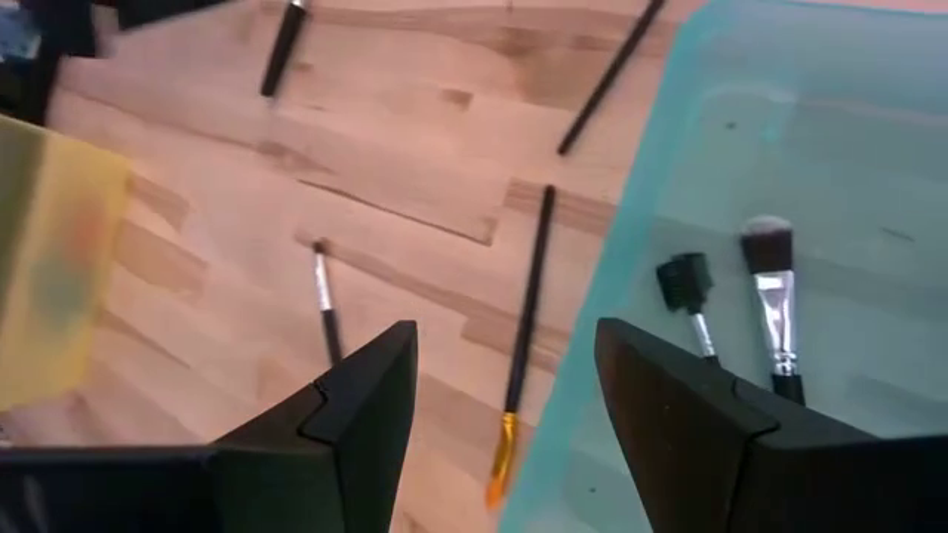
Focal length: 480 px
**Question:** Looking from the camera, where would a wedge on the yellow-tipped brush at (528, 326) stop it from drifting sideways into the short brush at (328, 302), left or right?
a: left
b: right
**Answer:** a

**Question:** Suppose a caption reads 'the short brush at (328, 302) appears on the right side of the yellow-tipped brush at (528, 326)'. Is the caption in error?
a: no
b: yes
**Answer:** b

